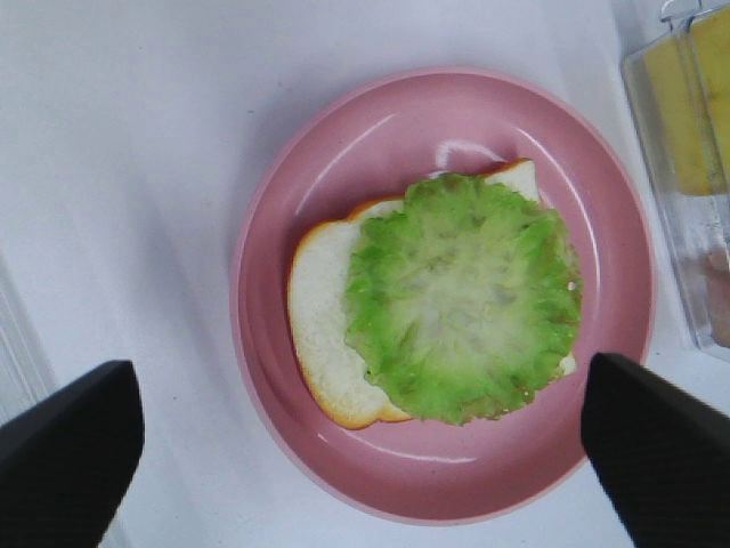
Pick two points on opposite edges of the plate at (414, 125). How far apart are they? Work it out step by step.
Real span ≈ 20.5 cm
Edge pixels: (325, 488), (552, 98)
Span in pixels = √((552 − 325)² + (488 − 98)²) = 451 px
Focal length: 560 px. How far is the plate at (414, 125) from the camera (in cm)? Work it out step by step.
Distance from the camera = focal length × real span / span in pixels = 560 × 20.5 / 451 = 25.5 cm
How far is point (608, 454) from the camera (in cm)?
11.2
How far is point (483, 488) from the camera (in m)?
0.28
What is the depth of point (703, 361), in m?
0.33
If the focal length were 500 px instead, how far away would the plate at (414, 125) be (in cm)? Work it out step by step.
Distance from the camera = focal length × real span / span in pixels = 500 × 20.5 / 451 = 22.7 cm
